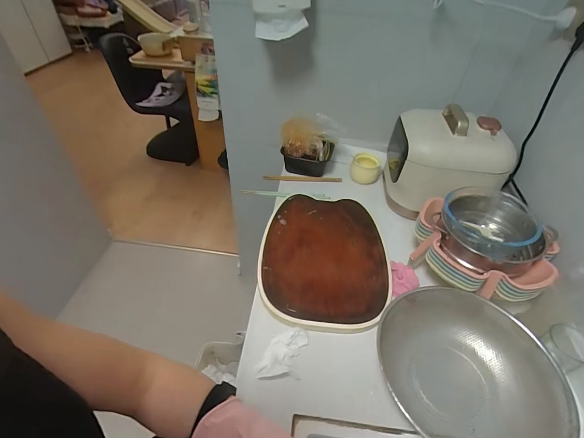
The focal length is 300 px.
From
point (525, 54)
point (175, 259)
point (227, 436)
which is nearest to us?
point (227, 436)

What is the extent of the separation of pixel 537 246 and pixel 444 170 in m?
0.23

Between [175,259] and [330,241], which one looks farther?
[175,259]

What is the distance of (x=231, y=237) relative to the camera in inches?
68.14

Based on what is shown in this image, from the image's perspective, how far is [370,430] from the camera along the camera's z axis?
0.48m

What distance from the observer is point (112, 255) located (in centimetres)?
174.1

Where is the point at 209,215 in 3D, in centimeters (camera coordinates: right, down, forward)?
(-52.1, -2.1, 191.3)

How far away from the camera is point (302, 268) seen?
664 millimetres

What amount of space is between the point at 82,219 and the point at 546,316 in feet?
6.63

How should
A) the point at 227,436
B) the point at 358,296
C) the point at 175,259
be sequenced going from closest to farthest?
the point at 227,436 < the point at 358,296 < the point at 175,259

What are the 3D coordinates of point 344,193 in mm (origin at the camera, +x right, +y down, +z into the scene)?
(152, -74, 889)

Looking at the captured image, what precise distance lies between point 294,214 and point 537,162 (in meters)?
0.60

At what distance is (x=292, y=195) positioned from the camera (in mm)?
835

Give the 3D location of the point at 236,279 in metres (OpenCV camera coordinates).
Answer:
(-0.304, 0.330, 1.658)

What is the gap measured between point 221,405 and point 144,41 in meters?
1.91

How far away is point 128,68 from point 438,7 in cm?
179.4

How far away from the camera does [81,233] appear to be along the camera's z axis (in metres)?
1.73

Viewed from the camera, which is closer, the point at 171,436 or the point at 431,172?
the point at 171,436

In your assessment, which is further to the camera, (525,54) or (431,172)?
(525,54)

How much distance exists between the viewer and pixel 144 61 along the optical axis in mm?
1673

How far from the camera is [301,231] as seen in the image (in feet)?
2.44

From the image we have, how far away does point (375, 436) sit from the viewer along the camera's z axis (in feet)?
1.57

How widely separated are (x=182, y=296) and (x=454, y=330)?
1.52 meters
